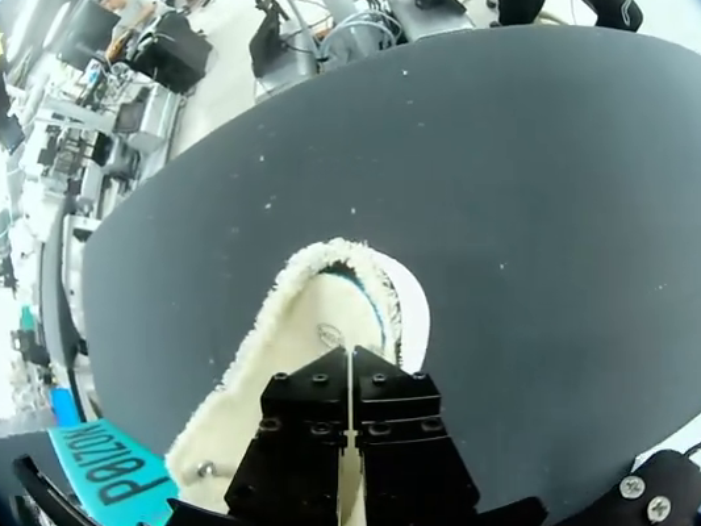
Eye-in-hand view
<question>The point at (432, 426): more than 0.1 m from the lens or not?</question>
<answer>no</answer>
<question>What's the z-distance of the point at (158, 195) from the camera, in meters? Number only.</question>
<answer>0.259</answer>
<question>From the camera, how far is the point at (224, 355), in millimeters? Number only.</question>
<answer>198</answer>
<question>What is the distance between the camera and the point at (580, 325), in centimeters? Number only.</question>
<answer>11.2</answer>
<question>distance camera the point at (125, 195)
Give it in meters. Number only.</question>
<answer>1.585</answer>
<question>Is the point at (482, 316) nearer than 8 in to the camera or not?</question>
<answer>yes</answer>
